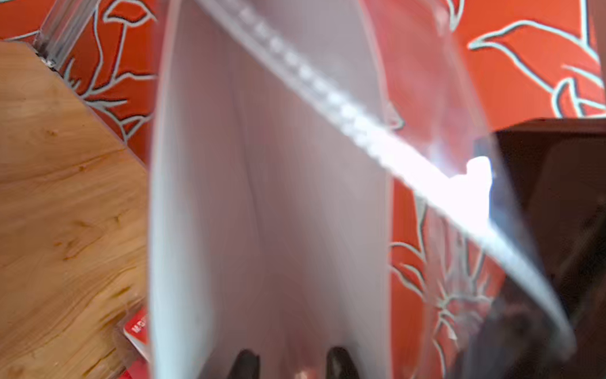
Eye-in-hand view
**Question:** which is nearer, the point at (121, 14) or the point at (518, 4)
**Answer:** point at (518, 4)

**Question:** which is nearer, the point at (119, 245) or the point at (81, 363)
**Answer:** point at (81, 363)

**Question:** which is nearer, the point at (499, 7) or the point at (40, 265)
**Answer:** point at (40, 265)

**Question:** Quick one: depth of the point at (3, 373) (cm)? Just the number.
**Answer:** 24.9

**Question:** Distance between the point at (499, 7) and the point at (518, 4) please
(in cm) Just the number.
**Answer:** 2.1

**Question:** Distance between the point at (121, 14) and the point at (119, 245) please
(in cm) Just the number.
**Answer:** 34.4

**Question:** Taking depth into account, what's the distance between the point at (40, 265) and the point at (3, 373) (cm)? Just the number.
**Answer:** 8.4

